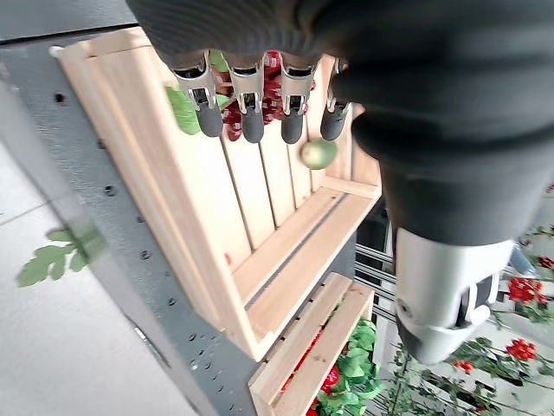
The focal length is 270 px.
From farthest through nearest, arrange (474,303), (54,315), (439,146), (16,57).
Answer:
1. (54,315)
2. (16,57)
3. (474,303)
4. (439,146)

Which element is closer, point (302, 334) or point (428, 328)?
point (428, 328)

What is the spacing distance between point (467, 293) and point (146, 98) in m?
0.20

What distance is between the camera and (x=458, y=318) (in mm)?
80

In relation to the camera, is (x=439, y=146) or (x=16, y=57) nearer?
(x=439, y=146)

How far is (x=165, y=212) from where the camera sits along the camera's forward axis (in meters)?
0.26

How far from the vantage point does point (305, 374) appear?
0.65m

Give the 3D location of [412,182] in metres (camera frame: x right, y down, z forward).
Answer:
(0.030, -0.009, 0.062)

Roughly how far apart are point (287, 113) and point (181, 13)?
0.313 ft

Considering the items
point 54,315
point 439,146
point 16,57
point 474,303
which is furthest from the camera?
point 54,315

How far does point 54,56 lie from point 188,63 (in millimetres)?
195

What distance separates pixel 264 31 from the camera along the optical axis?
0.07 meters

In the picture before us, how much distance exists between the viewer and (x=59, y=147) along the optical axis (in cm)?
23.5

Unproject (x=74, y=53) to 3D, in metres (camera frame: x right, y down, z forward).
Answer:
(-0.156, -0.128, 0.204)

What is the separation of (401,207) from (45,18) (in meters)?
0.29

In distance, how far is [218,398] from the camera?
502 millimetres

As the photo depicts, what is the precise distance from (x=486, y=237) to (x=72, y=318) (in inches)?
34.53

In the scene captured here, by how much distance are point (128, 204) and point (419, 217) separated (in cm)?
29.8

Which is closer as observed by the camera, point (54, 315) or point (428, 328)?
point (428, 328)

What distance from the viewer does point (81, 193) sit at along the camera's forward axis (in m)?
0.26

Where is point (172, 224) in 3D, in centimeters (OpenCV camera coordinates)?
(-10.8, 0.1, 26.7)

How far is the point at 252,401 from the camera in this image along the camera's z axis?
60.1 cm

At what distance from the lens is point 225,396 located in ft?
1.70
